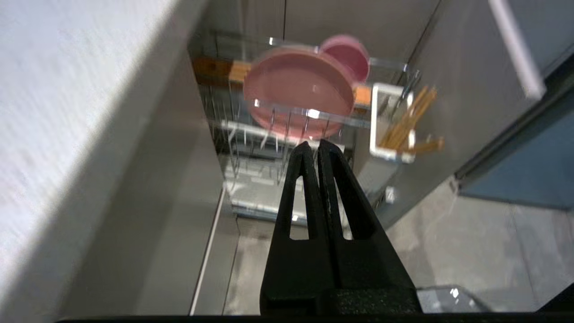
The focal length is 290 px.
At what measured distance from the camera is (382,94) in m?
0.466

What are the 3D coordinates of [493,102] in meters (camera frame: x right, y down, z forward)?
(0.225, -0.070, 0.315)

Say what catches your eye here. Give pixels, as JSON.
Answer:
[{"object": "plate", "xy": [297, 90]}]

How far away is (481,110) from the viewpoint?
0.334m

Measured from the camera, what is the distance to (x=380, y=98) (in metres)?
0.467

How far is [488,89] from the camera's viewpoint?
32.9 cm

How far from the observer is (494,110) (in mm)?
311

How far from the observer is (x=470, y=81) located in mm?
366

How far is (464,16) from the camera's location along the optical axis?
16.27 inches

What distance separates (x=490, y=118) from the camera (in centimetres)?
31.6
